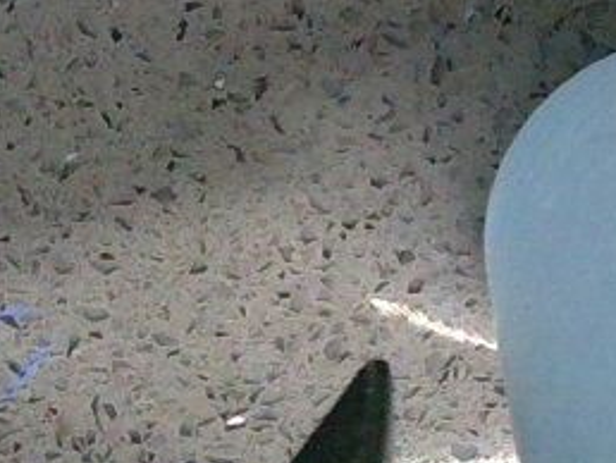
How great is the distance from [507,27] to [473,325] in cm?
4.5

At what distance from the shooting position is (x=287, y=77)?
0.14 m

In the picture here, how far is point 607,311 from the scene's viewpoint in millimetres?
80

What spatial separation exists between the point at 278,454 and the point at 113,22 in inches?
2.65

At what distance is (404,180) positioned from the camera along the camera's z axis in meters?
0.14

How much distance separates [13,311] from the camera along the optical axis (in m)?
0.14

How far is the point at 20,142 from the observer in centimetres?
13.5

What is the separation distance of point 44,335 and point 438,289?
0.06 meters

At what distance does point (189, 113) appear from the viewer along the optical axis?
5.35 inches

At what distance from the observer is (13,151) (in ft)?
0.44

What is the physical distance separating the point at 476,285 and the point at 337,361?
24 millimetres

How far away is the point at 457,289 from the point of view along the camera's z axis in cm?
14.4

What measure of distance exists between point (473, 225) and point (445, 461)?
3.8cm

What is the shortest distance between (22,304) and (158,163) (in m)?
0.03

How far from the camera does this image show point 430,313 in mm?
145

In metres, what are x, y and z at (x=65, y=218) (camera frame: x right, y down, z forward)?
(-0.033, -0.002, 0.138)

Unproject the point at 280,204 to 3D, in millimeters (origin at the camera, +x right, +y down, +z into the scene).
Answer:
(-4, -4, 139)

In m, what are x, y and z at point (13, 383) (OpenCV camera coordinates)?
(-0.041, 0.021, 0.142)
